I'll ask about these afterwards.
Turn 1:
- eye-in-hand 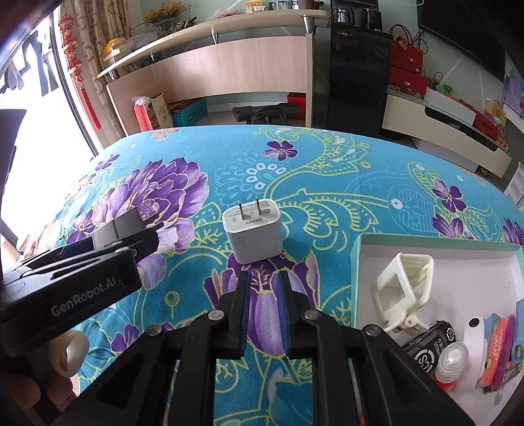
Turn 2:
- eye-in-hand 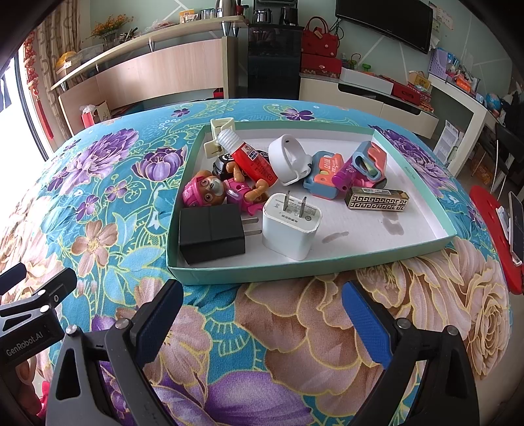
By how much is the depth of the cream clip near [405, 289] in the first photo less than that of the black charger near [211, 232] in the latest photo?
0.059 m
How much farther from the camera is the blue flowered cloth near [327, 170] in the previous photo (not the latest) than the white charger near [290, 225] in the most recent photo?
0.082 m
